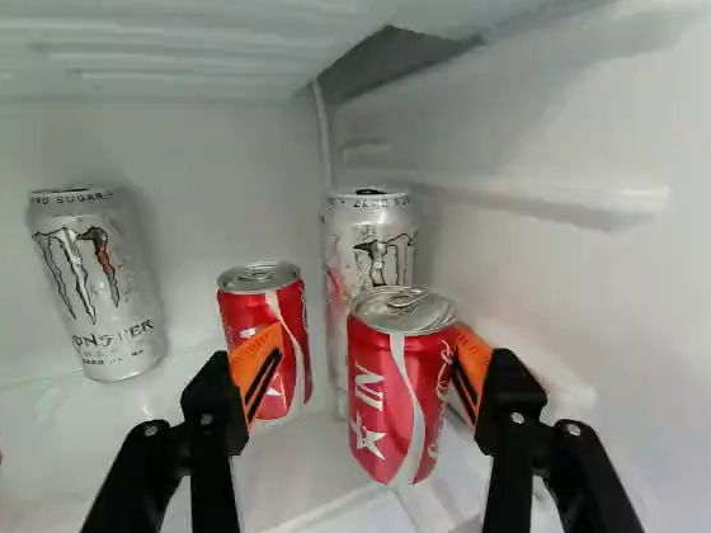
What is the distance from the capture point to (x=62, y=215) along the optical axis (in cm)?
20.5

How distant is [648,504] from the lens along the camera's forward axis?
11.2 centimetres

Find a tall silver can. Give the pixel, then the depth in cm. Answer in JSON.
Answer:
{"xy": [378, 232], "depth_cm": 17.8}

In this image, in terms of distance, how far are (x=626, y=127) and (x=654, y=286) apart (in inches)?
2.22

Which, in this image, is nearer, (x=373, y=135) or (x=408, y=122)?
(x=408, y=122)

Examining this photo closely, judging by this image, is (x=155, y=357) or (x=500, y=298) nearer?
(x=500, y=298)

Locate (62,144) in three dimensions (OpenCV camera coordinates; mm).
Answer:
(-235, -98, 244)

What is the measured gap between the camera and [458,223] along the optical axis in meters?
0.18

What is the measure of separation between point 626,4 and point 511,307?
12.5 cm

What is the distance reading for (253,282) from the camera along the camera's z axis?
18.7cm

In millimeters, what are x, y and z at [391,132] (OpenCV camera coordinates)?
(27, -100, 231)

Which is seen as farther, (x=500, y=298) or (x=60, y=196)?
(x=60, y=196)

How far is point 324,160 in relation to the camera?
33.0 centimetres

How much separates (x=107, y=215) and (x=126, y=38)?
0.14m

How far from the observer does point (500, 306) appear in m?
0.17

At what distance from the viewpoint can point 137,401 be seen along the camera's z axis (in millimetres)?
292

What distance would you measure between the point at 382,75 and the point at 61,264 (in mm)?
271

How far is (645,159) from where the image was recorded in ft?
0.33
